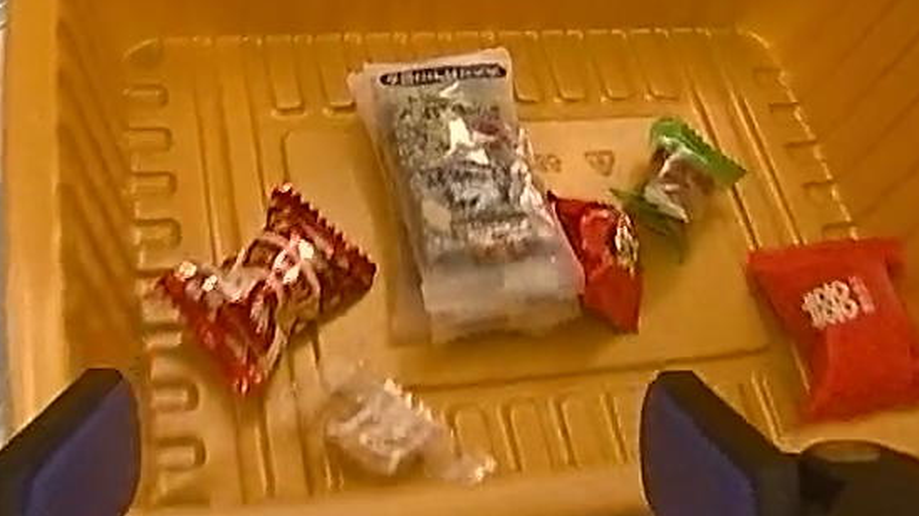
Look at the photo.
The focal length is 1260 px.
Is pulling the red square packet at (x=846, y=330) to the right in the photo a way to move it away from the silver packet at (x=468, y=196)?
[A] yes
[B] no
Answer: [A] yes
To line the green-ended candy at (x=678, y=188) up vertically with the silver packet at (x=468, y=196) in the picture, must the green-ended candy at (x=678, y=188) slide to the right?
[A] yes
[B] no
Answer: [B] no
If a finger tracing straight across the picture must touch the red twist candy at (x=267, y=288) before the green-ended candy at (x=678, y=188), does it start from the right or left?
[A] left
[B] right
Answer: [A] left
In a horizontally flipped, selfie-style version of this photo, is the red twist candy at (x=267, y=288) on the right or left?
[A] right
[B] left
Answer: [A] right
